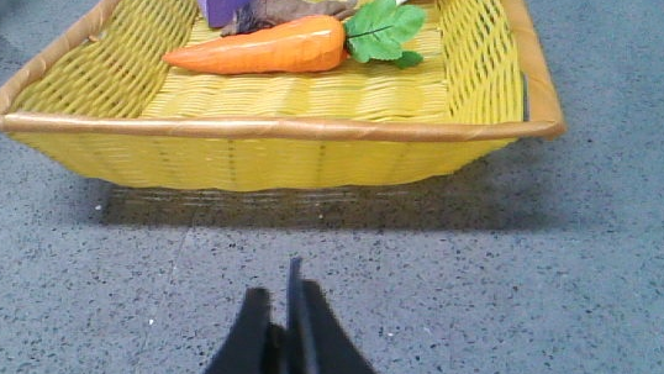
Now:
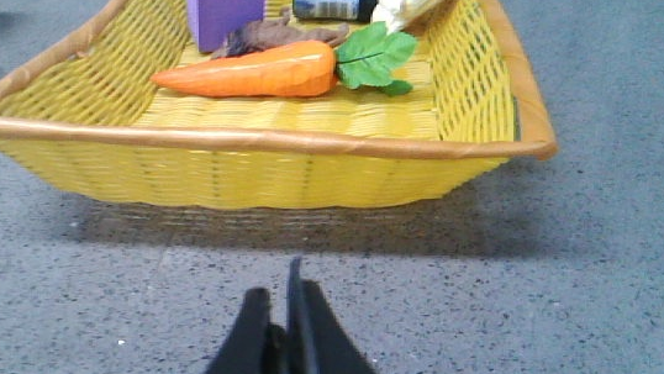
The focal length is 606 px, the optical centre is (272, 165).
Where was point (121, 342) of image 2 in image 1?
[151, 322]
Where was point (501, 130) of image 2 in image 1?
[510, 107]
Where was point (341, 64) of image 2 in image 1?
[350, 38]
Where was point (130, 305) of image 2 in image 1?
[157, 286]
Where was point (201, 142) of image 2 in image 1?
[217, 132]
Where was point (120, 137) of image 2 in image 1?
[139, 129]
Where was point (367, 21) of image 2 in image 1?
out of view
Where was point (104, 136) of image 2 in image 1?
[124, 128]
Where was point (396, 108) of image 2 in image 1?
[407, 80]
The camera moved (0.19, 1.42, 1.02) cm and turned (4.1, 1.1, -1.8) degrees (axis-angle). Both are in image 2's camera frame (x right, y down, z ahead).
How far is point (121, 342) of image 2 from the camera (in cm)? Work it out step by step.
In image 1: (151, 322)
Lens distortion: small
With the camera's turn undone = (151, 322) rotated by (-4.1, -1.1, 1.8) degrees = (130, 366)
Parallax in y = 366 − 342 = 24 px
Pixels from centre = 366 − 165 = 201 px
Depth = (focal length × move down − pixels from centre × move ahead) / parallax = (606 × 1.42 − 201 × 1.02) / 24 = (860.52 − 205.02) / 24 = 655.5 / 24 = 27.3 cm
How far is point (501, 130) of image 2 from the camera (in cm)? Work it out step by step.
In image 1: (510, 107)
Lens distortion: small
With the camera's turn undone = (510, 107) rotated by (-4.1, -1.1, 1.8) degrees = (497, 158)
Parallax in y = 158 − 130 = 28 px
Pixels from centre = 158 − 165 = -7 px
Depth = (focal length × move down − pixels from centre × move ahead) / parallax = (606 × 1.42 − (-7) × 1.02) / 28 = (860.52 − (-7.14)) / 28 = 867.66 / 28 = 31.0 cm
